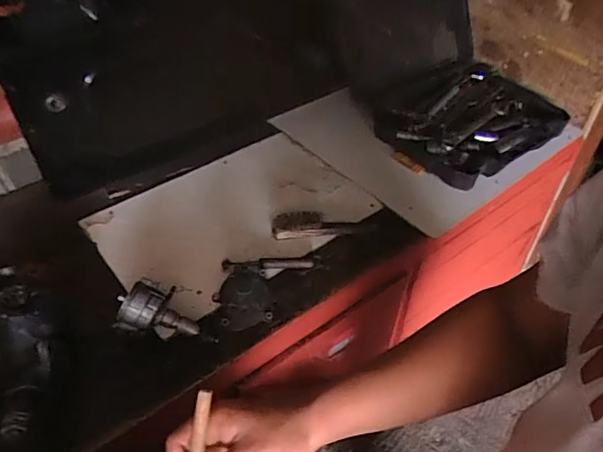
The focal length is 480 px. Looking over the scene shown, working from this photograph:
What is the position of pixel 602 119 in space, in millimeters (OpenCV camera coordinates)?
(806, -285, 1249)

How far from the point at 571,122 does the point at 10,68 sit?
1.209m

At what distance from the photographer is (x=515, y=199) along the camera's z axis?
1.179 meters

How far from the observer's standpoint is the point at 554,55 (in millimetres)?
1161

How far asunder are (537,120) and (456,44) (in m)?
0.345

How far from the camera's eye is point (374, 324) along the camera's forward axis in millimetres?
1066

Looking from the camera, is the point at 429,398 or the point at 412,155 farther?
the point at 412,155

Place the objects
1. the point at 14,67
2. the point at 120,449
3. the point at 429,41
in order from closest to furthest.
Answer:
1. the point at 120,449
2. the point at 14,67
3. the point at 429,41

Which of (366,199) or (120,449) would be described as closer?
(120,449)

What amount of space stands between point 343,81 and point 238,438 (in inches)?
47.19

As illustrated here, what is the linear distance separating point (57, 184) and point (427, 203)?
0.766m

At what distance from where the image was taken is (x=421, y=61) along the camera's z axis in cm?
129.0

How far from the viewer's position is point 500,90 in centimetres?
125.1

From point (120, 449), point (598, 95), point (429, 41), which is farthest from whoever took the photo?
point (429, 41)

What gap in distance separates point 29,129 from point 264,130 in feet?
1.742

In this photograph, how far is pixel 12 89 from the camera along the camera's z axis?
82.5cm

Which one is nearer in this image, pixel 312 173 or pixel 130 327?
pixel 130 327

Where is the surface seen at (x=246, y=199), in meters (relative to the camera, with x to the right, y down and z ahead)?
(-0.120, -0.057, 1.053)

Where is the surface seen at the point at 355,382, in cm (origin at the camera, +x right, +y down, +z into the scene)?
(4.6, 13.4, 40.6)

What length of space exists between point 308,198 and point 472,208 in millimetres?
360

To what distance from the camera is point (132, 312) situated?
737 millimetres

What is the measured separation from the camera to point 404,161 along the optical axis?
1.091 meters

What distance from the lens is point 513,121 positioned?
1155 millimetres
